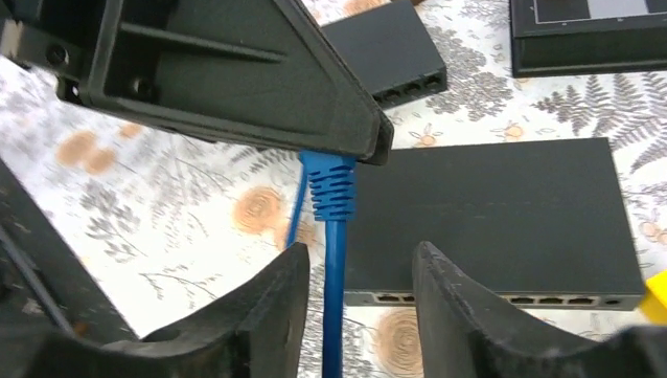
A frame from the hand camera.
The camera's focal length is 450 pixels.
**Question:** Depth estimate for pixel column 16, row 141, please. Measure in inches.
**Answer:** The depth is 18.3 in.

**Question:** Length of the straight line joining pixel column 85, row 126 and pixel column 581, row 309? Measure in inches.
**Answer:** Estimated: 17.7 in.

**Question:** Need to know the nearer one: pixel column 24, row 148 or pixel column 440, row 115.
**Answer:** Going with pixel column 440, row 115.

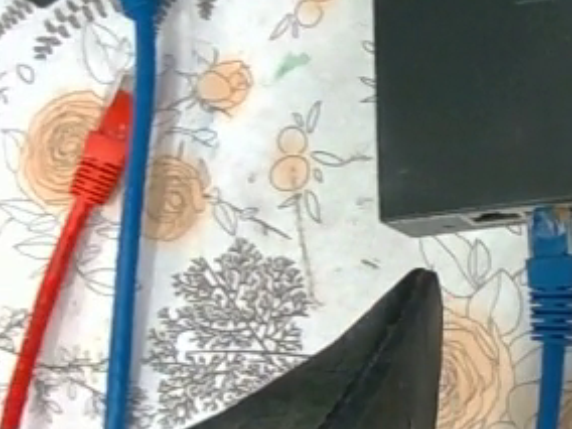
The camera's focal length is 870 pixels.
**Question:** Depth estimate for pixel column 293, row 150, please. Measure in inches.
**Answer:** The depth is 10.7 in.

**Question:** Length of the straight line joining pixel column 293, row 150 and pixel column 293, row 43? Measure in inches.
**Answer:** Estimated: 1.4 in.

